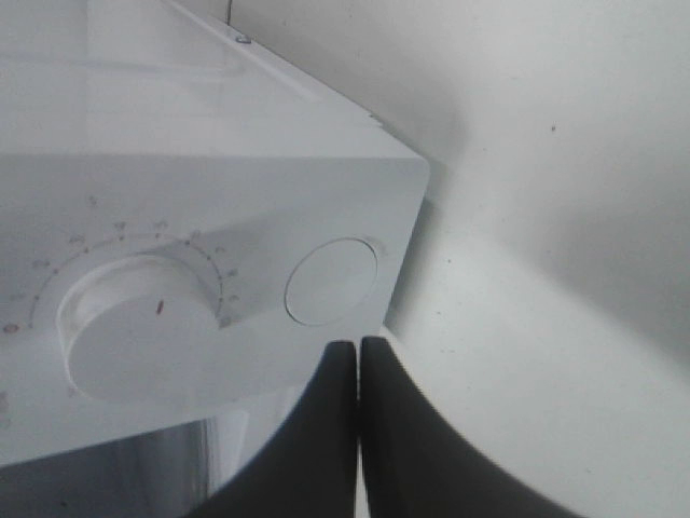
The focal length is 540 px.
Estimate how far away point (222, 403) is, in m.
0.183
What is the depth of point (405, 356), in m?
0.217
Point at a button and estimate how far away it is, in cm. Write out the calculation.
Position in the image: (331, 281)
Endpoints: (291, 318), (368, 246)
Size in the image = sqrt((368 - 291)**2 + (318 - 246)**2) = 105 px
Physical size ~ 3.5 cm
Distance from the camera = focal length * physical size / size in the image = 540 * 3.5 / 105 = 18.0 cm
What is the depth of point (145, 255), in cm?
14.0
